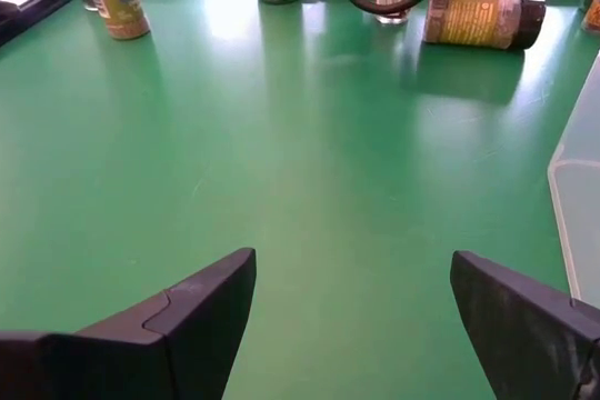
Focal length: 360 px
If the goal is to get the lid nearer the photo's vertical midline, should I tap its right or left side?
right

If the photo were rotated 180 degrees, which side would the lid end up on, right or left?
left

